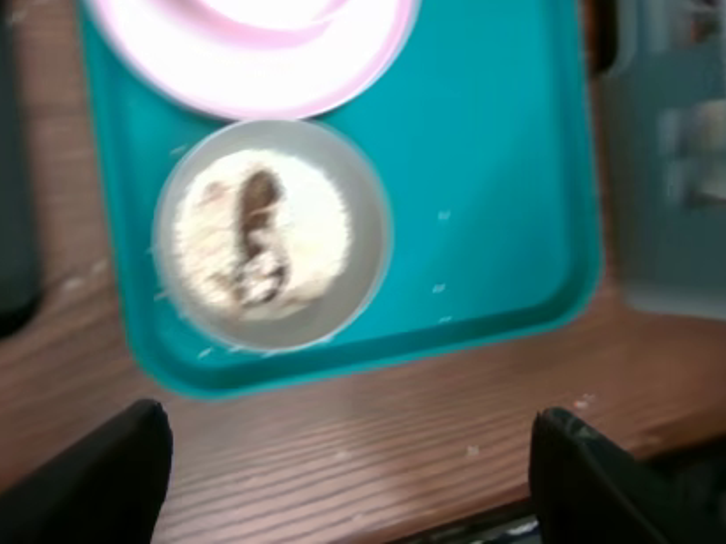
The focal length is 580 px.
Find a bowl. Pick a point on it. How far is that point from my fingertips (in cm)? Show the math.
Where the fingertips would meet: pixel (347, 430), depth ~ 9.5 cm
Bowl: pixel (302, 140), depth ~ 31.5 cm
Ahead = object depth - fingertip depth = 31.5 - 9.5 = 22.0 cm
Right of the fingertips ~ -2.7 cm
Down from the fingertips ~ -8.1 cm
Distance = sqrt(ahead**2 + right**2 + down**2) = sqrt(22.0**2 + (-2.7)**2 + (-8.1)**2) = 23.6 cm
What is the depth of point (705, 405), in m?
0.431
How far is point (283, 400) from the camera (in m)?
0.345
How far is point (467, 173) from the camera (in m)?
0.372
